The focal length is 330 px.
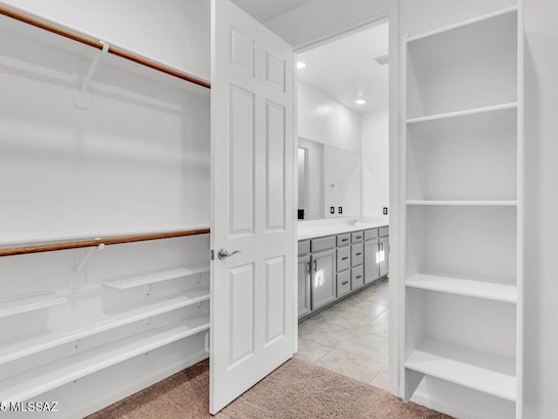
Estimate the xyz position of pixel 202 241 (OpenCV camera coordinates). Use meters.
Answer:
(-0.56, 0.23, 2.47)

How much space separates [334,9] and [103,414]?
114 inches

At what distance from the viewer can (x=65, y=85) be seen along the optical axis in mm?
1791

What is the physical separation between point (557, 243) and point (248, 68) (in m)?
1.92

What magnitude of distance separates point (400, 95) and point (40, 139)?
6.30 ft

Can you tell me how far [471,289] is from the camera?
1531mm

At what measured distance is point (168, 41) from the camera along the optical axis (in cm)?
226

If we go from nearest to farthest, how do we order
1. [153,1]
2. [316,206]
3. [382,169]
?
[153,1]
[316,206]
[382,169]

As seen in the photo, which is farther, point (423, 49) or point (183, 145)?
point (183, 145)

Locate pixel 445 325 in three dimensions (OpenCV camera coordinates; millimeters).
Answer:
(972, 672, 1870)

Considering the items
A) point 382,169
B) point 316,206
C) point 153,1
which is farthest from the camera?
point 382,169

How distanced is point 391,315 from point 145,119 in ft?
6.48

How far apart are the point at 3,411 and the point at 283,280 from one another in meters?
1.58

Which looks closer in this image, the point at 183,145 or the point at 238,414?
the point at 238,414

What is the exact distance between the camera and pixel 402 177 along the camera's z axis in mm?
1802

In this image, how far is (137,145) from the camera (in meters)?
2.11

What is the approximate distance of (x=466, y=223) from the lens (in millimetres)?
1808

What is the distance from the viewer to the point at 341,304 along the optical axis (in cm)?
387

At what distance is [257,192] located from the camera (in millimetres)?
2129

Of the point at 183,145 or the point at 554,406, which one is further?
the point at 183,145

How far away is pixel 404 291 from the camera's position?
172 cm

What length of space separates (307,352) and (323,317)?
0.88 metres

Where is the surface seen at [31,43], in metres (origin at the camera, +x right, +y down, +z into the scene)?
(-1.21, -0.81, 1.67)
